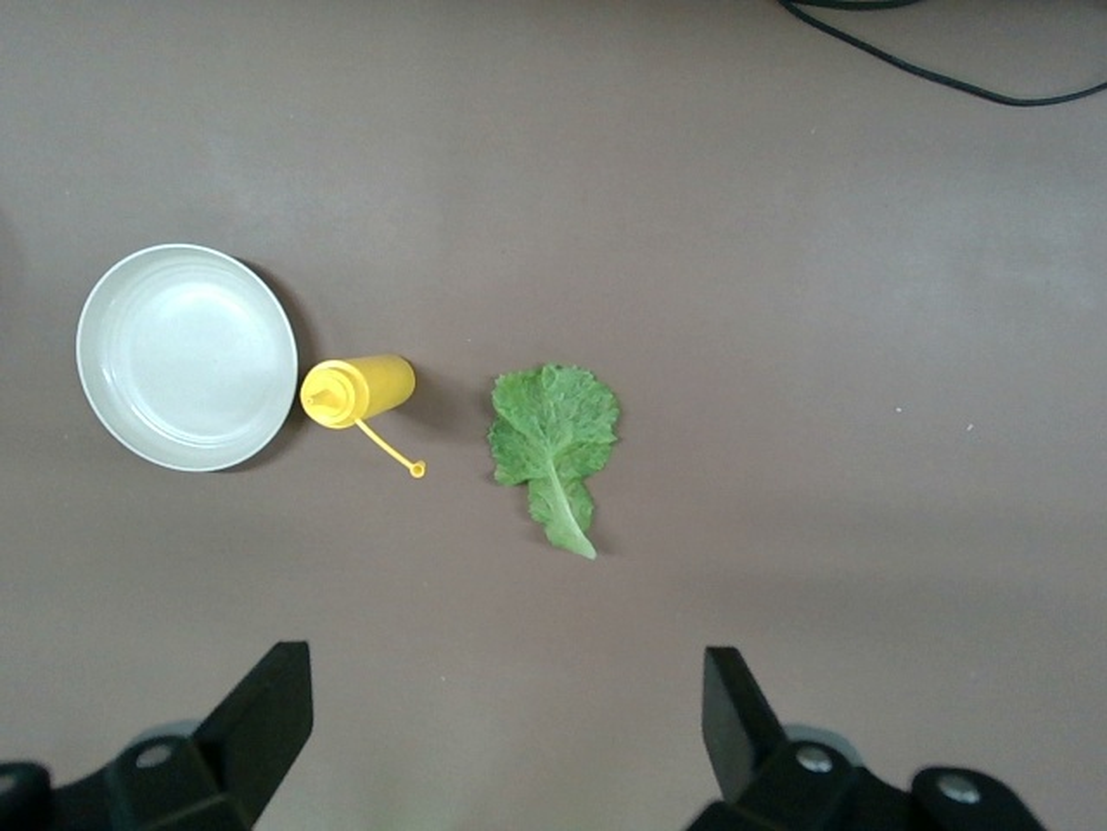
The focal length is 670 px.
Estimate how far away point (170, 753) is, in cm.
10.7
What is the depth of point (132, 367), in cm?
60.3
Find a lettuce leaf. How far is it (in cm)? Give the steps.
Position in the image: (550, 437)
Endpoints: (540, 521), (561, 365)
Span in pixels = sqrt((561 - 540)^2 + (521 - 365)^2) = 157 px
True span: about 13.9 cm
Distance from the camera = focal length * true span / span in pixels = 670 * 13.9 / 157 = 59.3 cm
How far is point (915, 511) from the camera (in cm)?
60.4
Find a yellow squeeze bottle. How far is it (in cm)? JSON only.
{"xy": [351, 390], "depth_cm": 46.7}
